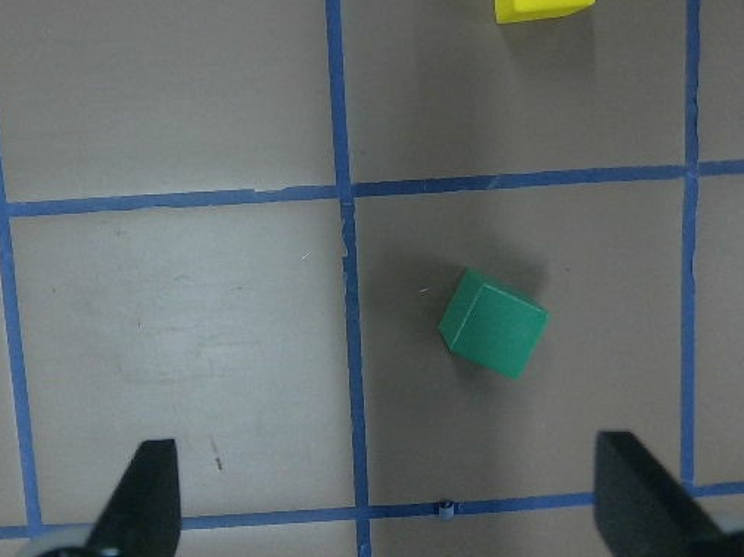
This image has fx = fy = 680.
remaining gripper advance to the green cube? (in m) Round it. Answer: 0.27
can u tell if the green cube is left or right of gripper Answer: right
